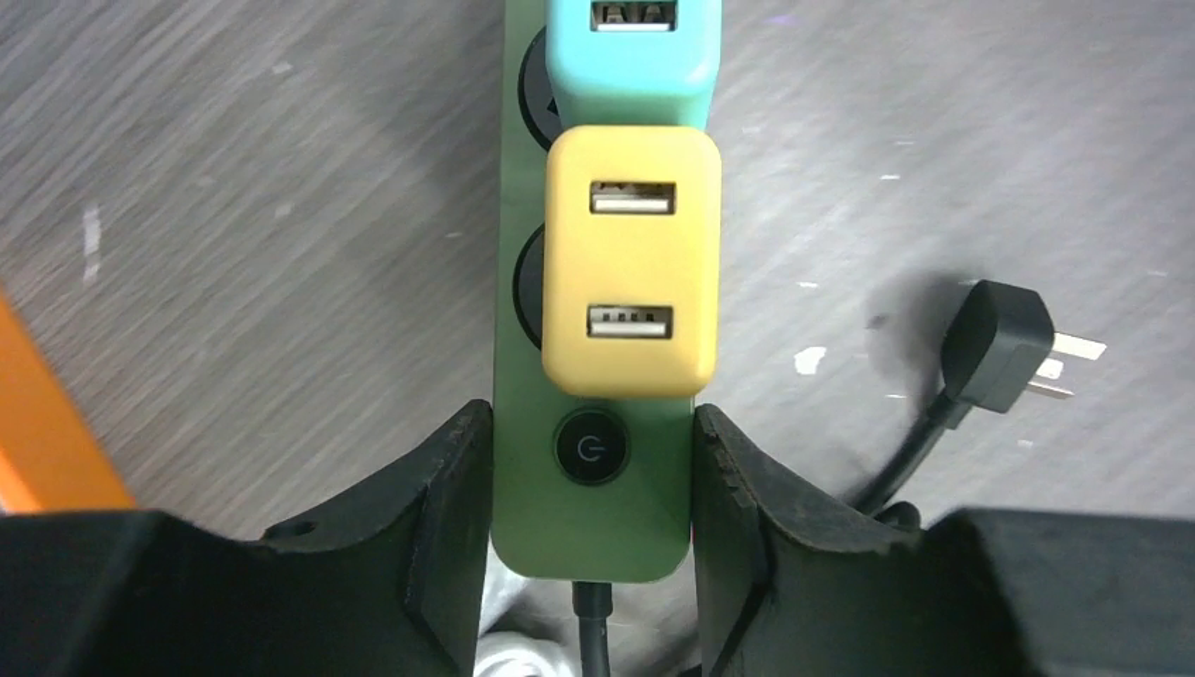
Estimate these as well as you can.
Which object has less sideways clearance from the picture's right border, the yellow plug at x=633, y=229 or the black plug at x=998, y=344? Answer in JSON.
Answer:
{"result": "the black plug"}
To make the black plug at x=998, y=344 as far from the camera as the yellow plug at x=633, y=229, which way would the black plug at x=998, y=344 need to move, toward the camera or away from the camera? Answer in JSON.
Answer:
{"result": "toward the camera"}
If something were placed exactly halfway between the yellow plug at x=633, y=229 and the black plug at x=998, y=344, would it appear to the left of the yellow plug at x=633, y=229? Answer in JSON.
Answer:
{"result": "no"}
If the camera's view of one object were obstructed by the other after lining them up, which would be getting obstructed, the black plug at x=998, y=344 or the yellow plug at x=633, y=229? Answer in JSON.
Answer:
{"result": "the black plug"}
